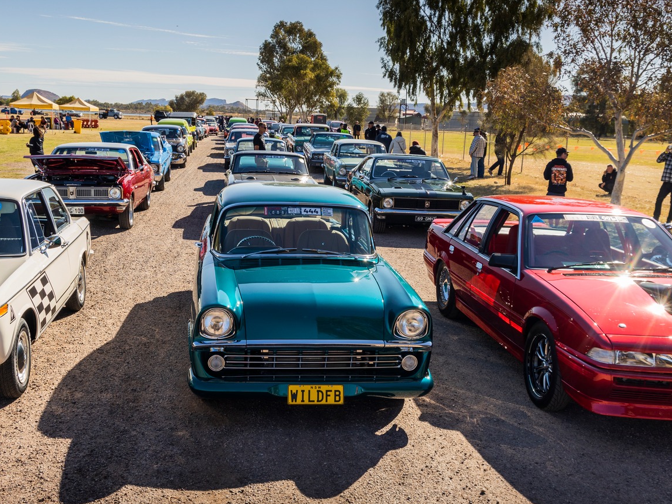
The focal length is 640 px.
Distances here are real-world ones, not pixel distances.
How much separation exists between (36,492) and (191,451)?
1.01 meters

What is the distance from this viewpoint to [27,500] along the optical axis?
3.82m

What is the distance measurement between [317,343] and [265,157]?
10042 mm

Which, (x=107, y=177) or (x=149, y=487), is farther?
(x=107, y=177)

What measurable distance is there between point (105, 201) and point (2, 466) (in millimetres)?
8232

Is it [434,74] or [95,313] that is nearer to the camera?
[95,313]

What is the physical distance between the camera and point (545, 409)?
544 centimetres

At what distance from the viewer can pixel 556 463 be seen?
182 inches

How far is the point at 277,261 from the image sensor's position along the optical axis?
5.69m

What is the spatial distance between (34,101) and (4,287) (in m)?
65.7

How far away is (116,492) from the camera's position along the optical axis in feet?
12.9

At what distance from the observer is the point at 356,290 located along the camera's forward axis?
5152 mm

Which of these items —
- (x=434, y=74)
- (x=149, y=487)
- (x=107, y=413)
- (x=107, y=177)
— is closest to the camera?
(x=149, y=487)

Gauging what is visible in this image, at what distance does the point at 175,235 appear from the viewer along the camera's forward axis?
12.0 metres

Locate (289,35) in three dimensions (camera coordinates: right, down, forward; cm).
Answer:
(-507, -2299, 6731)

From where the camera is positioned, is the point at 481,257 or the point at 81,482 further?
the point at 481,257

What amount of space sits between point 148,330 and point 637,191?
69.1 feet

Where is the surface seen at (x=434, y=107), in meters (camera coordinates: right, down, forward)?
(4.46, -6.63, 29.41)

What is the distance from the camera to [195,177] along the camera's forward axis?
23243 mm

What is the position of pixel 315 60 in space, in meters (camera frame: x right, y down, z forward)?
(-2.10, -18.61, 61.98)

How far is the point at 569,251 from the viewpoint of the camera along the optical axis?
20.5ft

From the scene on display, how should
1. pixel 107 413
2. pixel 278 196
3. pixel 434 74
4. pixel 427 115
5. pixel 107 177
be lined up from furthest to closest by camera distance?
pixel 427 115
pixel 434 74
pixel 107 177
pixel 278 196
pixel 107 413

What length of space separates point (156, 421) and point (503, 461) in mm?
2567
